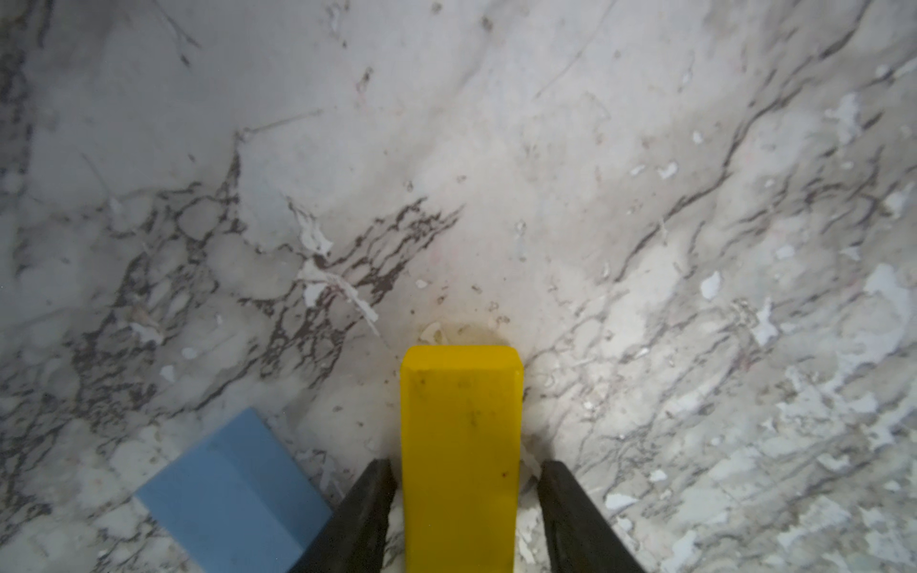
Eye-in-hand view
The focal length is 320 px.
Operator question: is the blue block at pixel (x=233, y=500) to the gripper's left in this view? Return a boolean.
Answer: True
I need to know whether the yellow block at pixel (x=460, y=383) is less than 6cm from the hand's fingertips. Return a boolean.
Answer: True
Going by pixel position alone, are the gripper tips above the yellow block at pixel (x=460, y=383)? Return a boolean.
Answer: False
